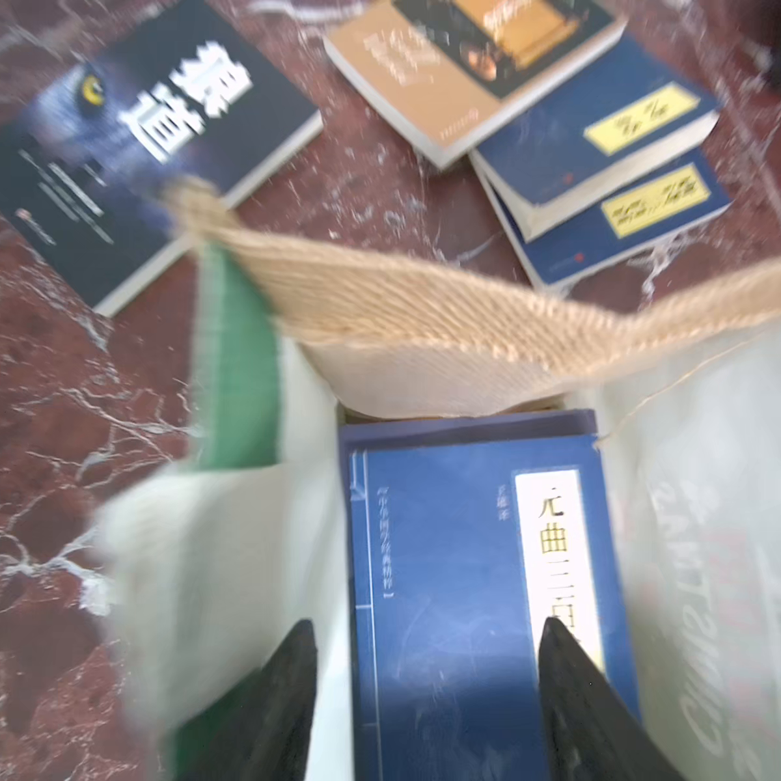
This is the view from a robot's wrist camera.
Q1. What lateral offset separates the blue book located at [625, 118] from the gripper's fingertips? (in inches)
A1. right by 6.2

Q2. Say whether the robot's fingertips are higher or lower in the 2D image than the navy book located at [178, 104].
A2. lower

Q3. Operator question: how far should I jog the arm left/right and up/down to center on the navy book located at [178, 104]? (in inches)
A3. left by 7.2 / up by 4.7

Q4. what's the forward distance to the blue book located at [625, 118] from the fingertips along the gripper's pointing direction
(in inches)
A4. 13.2

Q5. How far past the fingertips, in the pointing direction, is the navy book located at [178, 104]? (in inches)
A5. 12.4

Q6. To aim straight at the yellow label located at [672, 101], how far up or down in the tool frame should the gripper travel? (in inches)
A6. up by 4.8

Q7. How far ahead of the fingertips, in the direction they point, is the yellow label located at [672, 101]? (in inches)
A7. 13.6

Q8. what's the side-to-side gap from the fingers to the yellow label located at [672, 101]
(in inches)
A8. right by 7.7

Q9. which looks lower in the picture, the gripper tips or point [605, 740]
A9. point [605, 740]

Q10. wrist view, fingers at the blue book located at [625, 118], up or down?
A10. up

